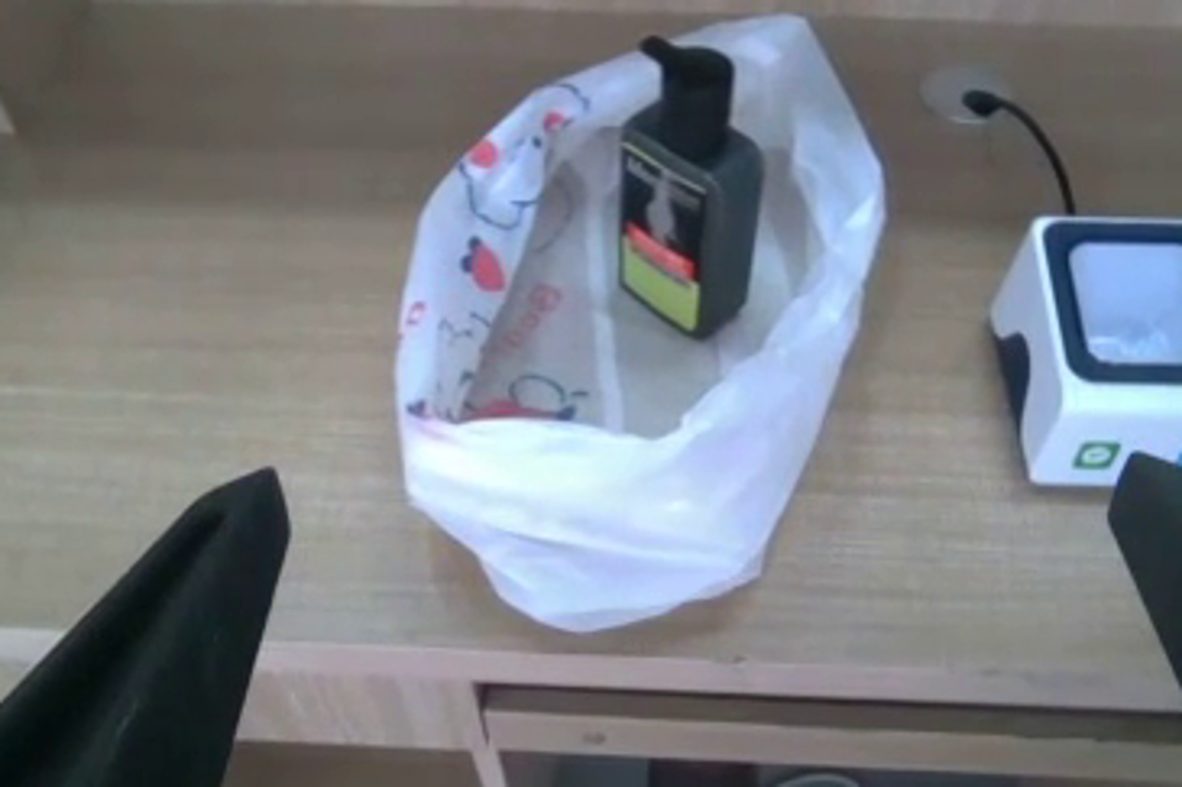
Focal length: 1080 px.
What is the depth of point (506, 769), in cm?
66.1
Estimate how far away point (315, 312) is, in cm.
55.3
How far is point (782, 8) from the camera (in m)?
0.69
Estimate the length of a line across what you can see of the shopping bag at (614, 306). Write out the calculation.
Real size: about 19.5 cm
Edges: (411, 254), (841, 365)
Size in the image = sqrt((841 - 411)^2 + (365 - 254)^2) = 444 px
